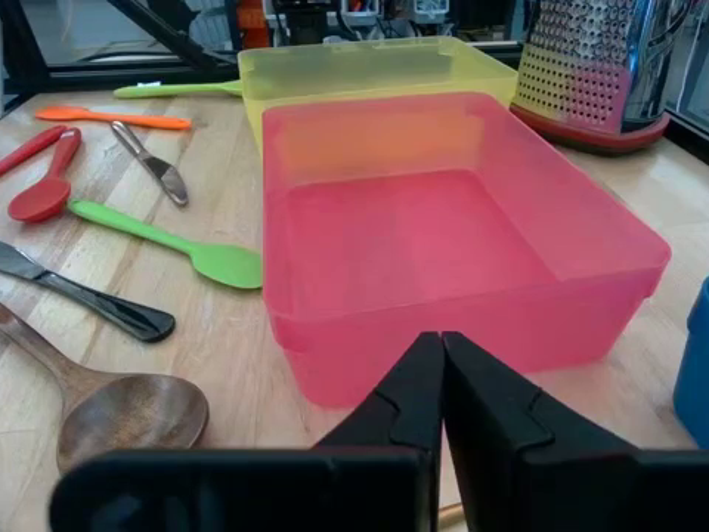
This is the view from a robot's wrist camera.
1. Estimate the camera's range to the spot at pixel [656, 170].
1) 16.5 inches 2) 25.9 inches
1)
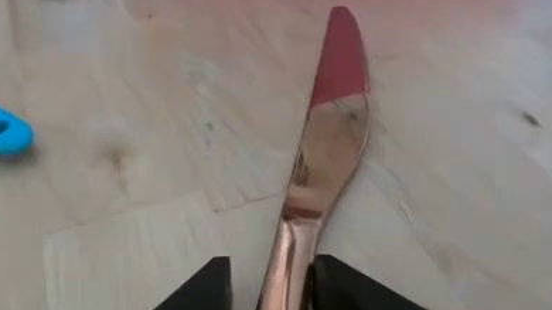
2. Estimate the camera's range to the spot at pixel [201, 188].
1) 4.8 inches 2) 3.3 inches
1)
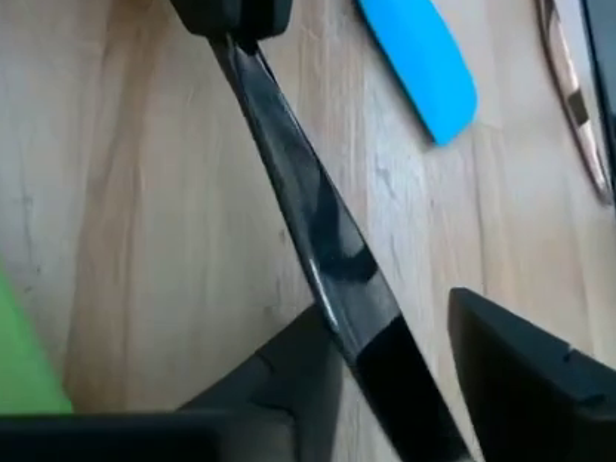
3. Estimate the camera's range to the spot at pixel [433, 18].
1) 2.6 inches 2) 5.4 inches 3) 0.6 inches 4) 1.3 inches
2)
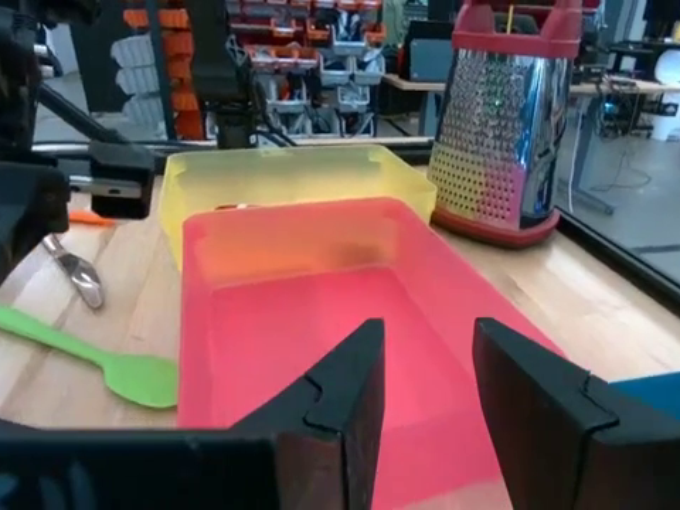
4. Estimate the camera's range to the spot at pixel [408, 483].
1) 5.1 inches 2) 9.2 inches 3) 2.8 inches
2)
